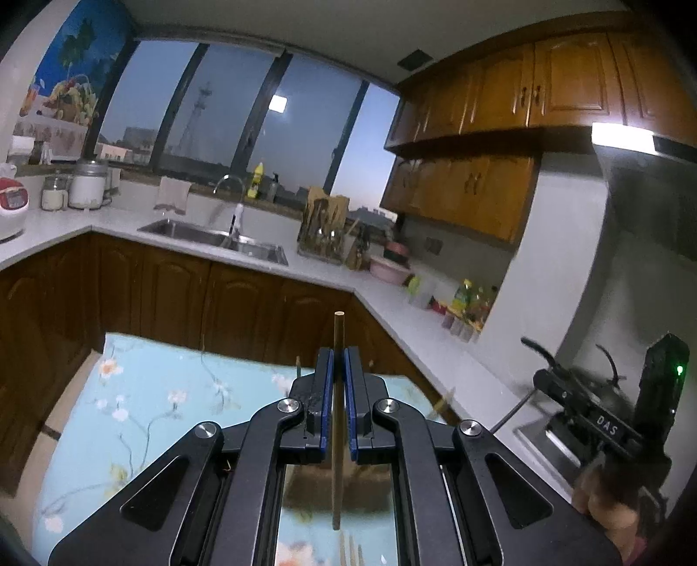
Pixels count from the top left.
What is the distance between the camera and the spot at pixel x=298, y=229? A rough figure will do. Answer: 174cm
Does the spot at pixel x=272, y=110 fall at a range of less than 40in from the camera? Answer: No
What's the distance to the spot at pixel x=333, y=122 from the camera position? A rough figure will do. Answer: 174cm
